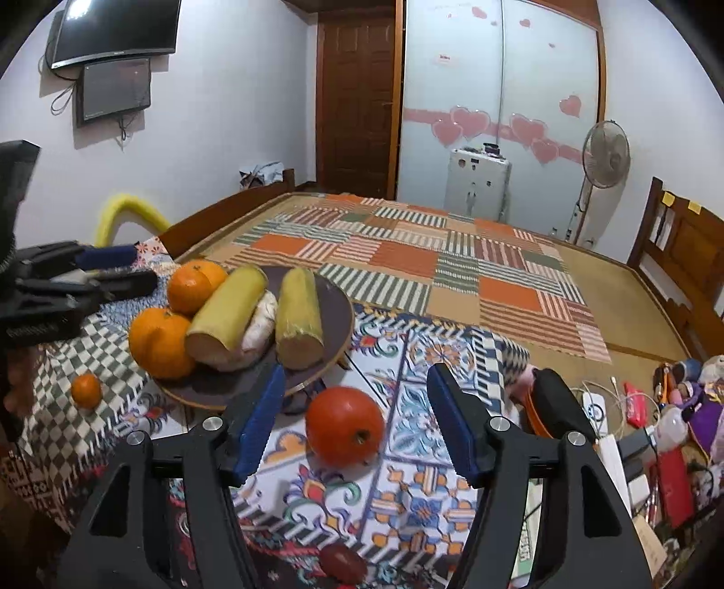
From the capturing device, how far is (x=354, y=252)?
31.52 inches

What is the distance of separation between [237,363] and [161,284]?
0.238 meters

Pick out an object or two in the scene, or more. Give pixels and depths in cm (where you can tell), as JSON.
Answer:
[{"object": "black-orange case", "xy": [554, 407], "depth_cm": 26.8}, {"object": "dark red fruit", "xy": [344, 562]}, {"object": "dark round plate", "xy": [337, 324], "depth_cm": 23.5}, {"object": "red tomato", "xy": [345, 426], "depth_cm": 14.0}, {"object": "small mandarin", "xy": [86, 390]}]

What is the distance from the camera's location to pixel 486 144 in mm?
1405

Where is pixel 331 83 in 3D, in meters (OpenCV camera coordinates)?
(-0.217, -2.086, 2.085)

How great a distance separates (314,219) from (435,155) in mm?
1255

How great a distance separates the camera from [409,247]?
83.9 centimetres

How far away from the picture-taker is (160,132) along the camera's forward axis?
3.296 feet

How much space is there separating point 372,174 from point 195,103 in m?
1.752

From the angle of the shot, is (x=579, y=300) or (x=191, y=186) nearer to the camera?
(x=579, y=300)

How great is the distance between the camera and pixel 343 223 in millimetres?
989

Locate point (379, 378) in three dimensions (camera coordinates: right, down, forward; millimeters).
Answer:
(21, 62, 218)

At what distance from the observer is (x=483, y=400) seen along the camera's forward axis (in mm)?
193

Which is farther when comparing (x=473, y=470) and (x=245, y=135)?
(x=245, y=135)

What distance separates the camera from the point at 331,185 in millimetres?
2712

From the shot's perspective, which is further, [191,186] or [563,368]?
[191,186]

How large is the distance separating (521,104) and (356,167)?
5.450ft

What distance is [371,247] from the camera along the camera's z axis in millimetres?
834
